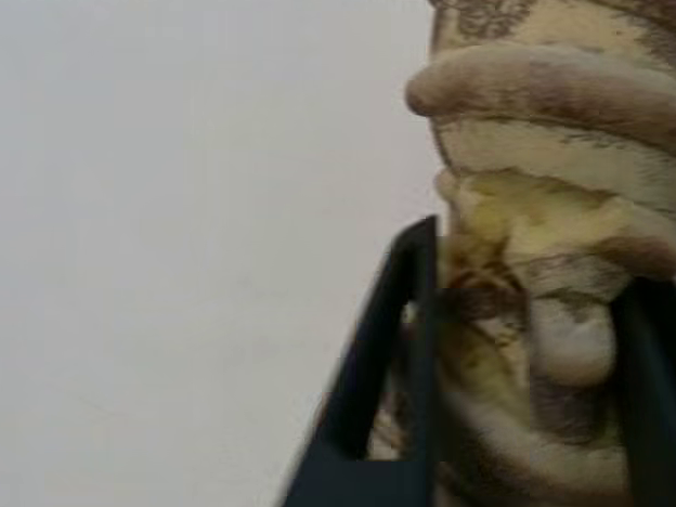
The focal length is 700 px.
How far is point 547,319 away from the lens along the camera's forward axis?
8.9 cm

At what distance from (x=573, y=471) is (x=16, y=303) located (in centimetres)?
18.5

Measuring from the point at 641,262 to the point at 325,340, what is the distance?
0.336ft

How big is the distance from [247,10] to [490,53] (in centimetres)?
12.4

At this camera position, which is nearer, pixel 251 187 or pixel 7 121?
pixel 251 187

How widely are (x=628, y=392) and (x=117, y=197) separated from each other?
163 millimetres

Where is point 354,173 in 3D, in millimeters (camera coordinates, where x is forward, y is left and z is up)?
(179, -5, 20)

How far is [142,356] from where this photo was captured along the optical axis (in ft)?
0.668

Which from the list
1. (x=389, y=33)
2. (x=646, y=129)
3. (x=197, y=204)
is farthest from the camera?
(x=197, y=204)

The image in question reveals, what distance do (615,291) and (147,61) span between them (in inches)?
6.39

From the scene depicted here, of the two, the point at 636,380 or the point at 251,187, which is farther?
the point at 251,187

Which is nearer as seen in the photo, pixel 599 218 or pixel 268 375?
pixel 599 218

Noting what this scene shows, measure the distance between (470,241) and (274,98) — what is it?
11.0 cm

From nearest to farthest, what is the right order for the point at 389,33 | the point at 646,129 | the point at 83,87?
1. the point at 646,129
2. the point at 389,33
3. the point at 83,87

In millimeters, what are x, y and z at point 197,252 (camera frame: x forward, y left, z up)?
(198, 36, 0)

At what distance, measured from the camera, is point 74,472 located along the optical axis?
211 millimetres

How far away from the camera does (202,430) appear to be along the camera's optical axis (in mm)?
193

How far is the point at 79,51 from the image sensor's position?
0.734ft

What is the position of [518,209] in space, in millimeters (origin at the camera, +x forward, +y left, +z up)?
(92, -24, 6)

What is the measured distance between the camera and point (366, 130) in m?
0.179

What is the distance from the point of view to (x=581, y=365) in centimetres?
8.7

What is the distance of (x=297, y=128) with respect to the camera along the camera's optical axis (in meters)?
0.188

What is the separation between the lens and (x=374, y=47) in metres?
0.180
